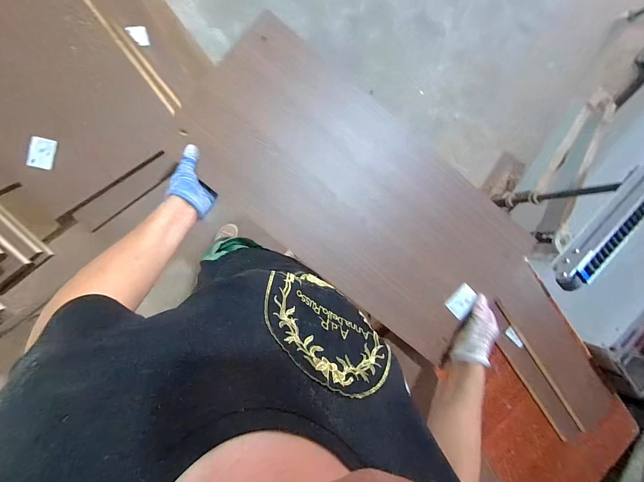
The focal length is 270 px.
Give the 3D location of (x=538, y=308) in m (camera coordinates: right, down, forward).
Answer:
(0.487, 0.151, 0.613)

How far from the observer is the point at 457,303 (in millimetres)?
525

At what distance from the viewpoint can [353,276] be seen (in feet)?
1.718

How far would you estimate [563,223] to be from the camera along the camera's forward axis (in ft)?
2.886

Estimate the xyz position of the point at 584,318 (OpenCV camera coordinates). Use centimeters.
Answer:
(71.0, 21.0, 73.7)

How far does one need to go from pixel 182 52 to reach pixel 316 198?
449 millimetres

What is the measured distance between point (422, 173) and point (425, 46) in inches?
40.74

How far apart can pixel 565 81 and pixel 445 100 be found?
470mm

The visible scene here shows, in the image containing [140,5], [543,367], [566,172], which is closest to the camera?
[140,5]

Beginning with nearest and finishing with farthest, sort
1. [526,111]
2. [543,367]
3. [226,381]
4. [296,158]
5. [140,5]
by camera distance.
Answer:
[226,381]
[296,158]
[140,5]
[543,367]
[526,111]

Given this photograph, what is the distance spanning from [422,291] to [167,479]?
1.599ft

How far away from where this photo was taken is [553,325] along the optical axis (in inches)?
24.74

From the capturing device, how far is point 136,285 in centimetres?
35.2

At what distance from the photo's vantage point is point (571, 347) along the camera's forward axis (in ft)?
2.125

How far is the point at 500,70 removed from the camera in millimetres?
1269

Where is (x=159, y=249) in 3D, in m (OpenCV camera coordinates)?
(-0.228, 0.011, 0.382)

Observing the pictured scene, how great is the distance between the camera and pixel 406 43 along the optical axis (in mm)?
1240

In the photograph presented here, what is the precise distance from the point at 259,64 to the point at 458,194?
0.441 metres

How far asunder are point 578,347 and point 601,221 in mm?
302

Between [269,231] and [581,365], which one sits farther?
[581,365]

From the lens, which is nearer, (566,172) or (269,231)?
(269,231)

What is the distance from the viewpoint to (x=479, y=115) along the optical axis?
1323 millimetres

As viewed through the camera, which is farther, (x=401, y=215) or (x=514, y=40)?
(x=514, y=40)
